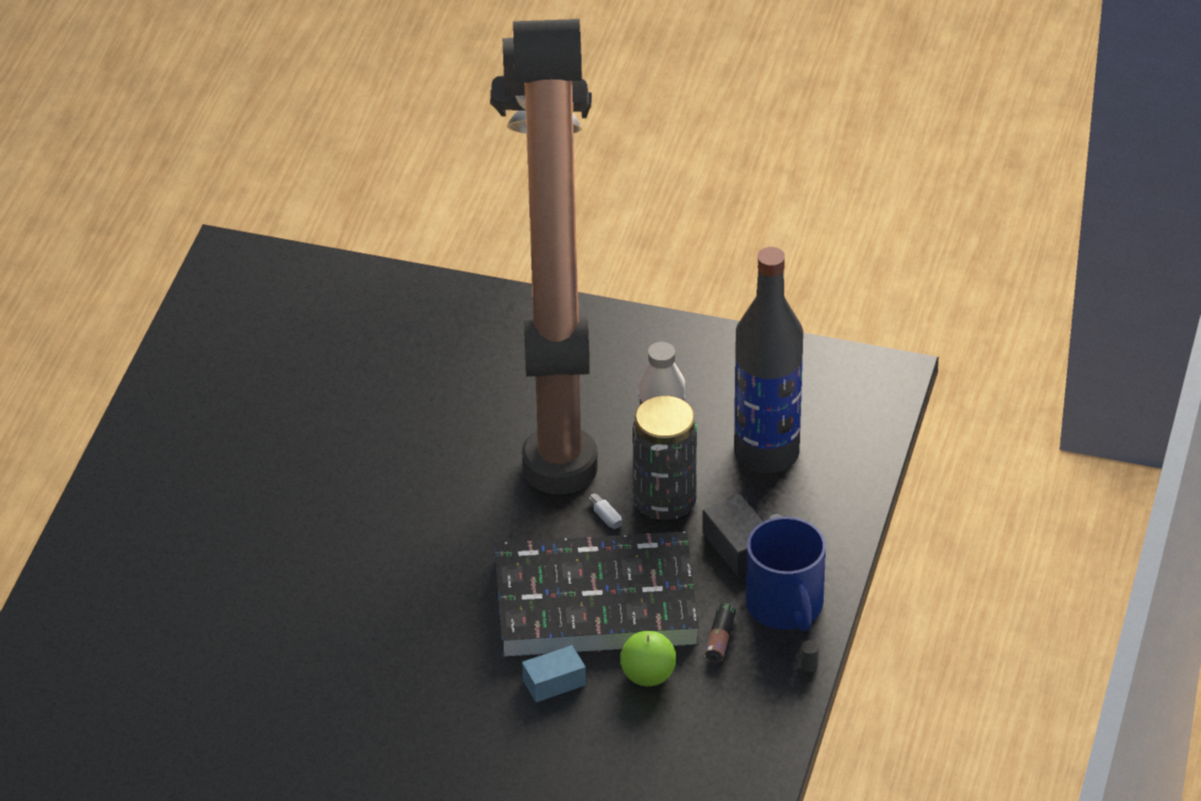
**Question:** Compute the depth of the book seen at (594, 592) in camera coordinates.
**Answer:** Looks like 4.41 m.

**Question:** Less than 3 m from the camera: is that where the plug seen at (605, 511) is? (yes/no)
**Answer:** No.

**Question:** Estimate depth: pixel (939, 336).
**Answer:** It's roughly 5.94 m from the lens.

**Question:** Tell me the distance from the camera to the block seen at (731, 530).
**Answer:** About 4.46 m.

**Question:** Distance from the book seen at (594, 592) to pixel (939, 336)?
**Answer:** Approximately 1.63 m.

